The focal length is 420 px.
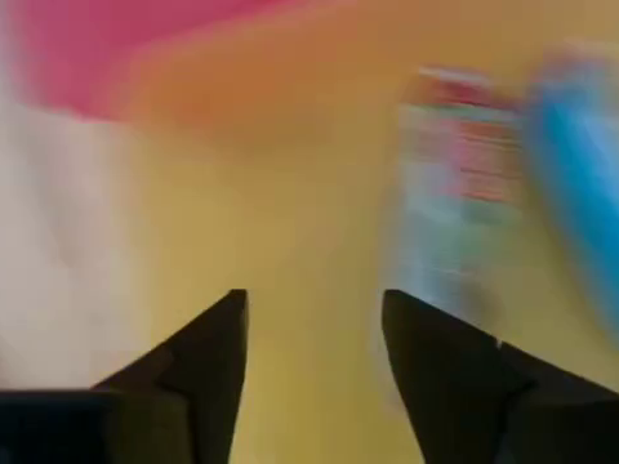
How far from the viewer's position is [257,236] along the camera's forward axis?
20.1 cm

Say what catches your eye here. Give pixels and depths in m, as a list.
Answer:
- blue bar (600, 219): 0.159 m

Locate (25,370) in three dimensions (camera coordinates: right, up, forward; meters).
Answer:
(-0.163, -0.080, 0.225)

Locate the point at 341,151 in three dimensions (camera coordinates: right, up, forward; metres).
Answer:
(0.014, 0.037, 0.196)

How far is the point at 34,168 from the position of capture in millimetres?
233

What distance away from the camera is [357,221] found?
192 mm

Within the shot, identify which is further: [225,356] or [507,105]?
[507,105]

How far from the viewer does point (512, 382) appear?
63 millimetres

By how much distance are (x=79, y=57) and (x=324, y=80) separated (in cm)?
14.7

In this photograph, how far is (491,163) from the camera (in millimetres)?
182

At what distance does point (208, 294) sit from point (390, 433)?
0.104 m

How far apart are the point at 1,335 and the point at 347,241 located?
21.0 centimetres

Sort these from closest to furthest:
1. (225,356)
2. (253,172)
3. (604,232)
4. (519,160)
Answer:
(225,356) < (604,232) < (519,160) < (253,172)

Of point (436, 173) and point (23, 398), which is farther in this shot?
point (436, 173)

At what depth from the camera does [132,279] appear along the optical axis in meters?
0.214

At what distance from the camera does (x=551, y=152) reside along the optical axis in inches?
6.65

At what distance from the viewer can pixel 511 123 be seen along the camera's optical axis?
0.181 meters

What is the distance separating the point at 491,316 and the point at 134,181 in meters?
0.185
